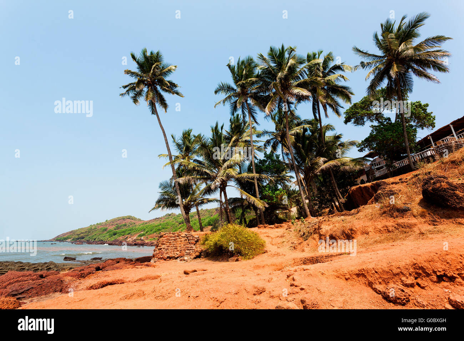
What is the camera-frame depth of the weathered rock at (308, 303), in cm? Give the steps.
Edges: (300, 302), (318, 302)
Real size across the line of sight ≈ 35.2 cm
Size in the image = 318 - 300 = 18 px
Focal length ≈ 220 px
Depth = focal length * real size / size in the image = 220 * 35.2 / 18 = 430.2 cm
